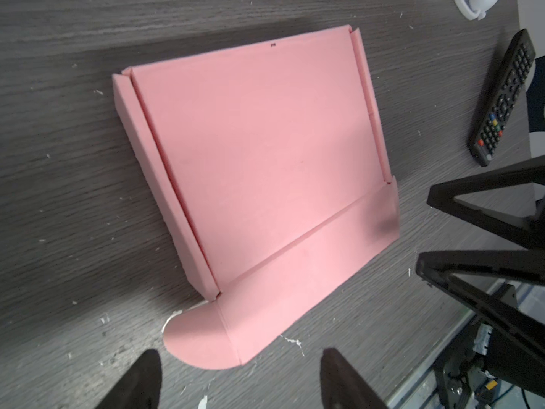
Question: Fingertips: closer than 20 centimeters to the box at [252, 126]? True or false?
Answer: true

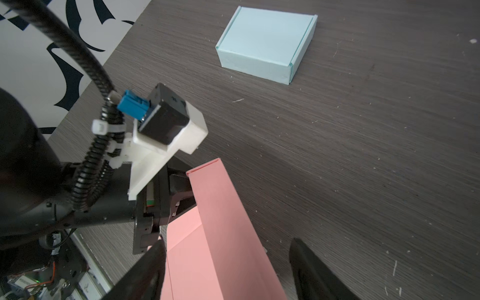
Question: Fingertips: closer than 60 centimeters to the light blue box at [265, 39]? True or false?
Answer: true

